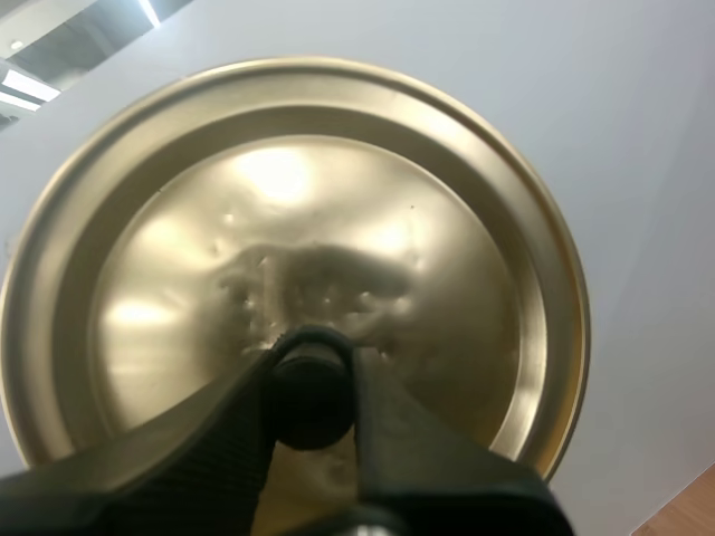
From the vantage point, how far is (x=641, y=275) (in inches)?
19.00

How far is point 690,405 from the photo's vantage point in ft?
1.79

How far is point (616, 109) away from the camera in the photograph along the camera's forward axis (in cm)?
42.8

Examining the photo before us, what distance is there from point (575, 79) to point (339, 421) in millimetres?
418

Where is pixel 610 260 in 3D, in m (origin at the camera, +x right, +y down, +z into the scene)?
(0.265, -0.007, 0.467)

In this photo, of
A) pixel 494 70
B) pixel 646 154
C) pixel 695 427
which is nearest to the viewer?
pixel 494 70

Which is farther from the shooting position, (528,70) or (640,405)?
(640,405)

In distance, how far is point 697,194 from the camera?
48.0 centimetres

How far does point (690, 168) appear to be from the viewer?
46.9 centimetres

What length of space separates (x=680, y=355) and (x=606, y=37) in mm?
380

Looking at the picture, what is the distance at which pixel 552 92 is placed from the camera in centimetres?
40.2

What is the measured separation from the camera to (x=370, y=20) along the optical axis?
0.37 m

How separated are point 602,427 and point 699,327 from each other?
170 mm

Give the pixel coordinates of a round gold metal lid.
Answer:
[335, 222]

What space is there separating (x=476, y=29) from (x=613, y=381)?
1.356 feet

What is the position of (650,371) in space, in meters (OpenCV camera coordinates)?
(0.342, 0.125, 0.516)

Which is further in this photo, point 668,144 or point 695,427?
point 695,427

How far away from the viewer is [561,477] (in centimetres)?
51.8
